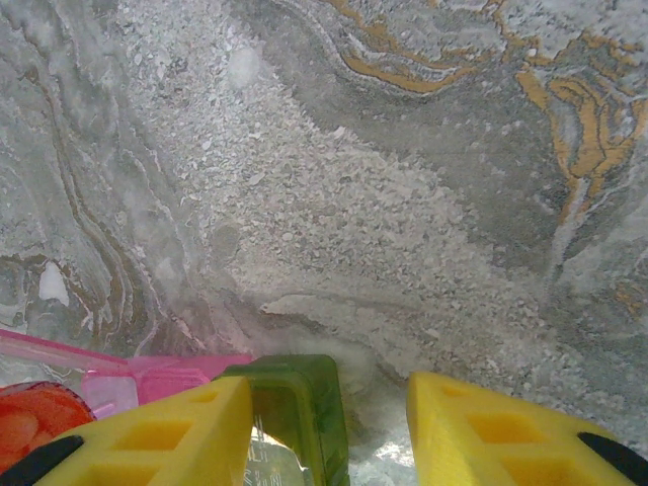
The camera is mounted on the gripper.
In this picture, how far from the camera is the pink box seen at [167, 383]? 10.9 cm
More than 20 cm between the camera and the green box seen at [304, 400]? No
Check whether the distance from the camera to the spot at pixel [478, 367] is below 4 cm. No
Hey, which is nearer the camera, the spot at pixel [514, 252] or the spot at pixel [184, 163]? The spot at pixel [514, 252]
